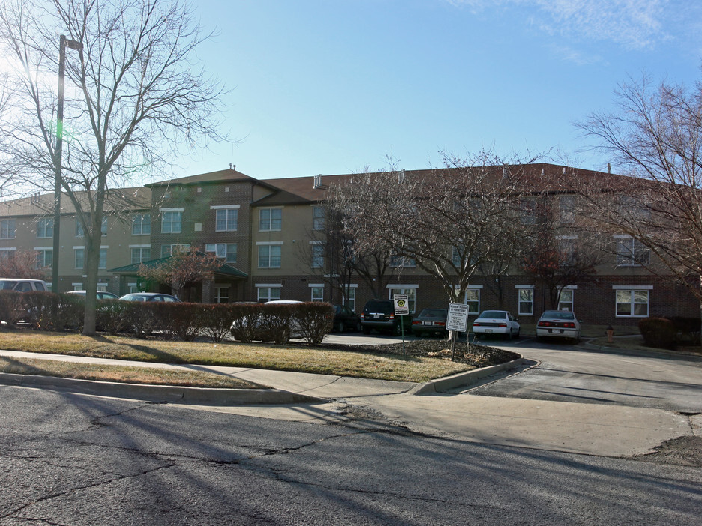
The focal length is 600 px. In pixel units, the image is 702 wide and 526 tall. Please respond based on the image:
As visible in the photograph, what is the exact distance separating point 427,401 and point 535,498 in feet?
15.3

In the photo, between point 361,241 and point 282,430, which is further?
point 361,241

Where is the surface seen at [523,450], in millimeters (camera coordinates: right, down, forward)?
(1924, 2094, 6705)

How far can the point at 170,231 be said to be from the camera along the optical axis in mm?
42917

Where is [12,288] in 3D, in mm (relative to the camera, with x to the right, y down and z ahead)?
(-14481, 1106, 25021)

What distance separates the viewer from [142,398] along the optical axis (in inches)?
358

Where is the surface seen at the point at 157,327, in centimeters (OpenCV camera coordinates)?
(-610, 202, 1863)

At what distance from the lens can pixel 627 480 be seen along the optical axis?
561 cm

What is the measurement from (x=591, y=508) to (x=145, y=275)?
97.7 feet

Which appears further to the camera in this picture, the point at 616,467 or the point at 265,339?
the point at 265,339

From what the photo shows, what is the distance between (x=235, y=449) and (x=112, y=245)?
43.1 m

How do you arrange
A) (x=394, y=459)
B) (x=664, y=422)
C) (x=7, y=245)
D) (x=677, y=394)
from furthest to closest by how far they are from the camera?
(x=7, y=245) > (x=677, y=394) > (x=664, y=422) > (x=394, y=459)

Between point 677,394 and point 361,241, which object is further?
point 361,241

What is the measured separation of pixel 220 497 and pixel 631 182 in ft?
66.4

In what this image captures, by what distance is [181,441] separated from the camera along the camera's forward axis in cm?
626

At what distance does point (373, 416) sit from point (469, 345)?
8.38 meters

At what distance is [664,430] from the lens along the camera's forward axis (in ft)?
26.2

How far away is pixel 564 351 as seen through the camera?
69.5ft

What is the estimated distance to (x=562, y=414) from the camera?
28.9 ft

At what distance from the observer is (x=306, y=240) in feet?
130

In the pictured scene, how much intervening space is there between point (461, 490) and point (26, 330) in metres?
18.5

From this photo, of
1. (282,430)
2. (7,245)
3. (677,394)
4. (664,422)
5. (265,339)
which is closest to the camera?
(282,430)

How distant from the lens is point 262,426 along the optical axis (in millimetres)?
7328
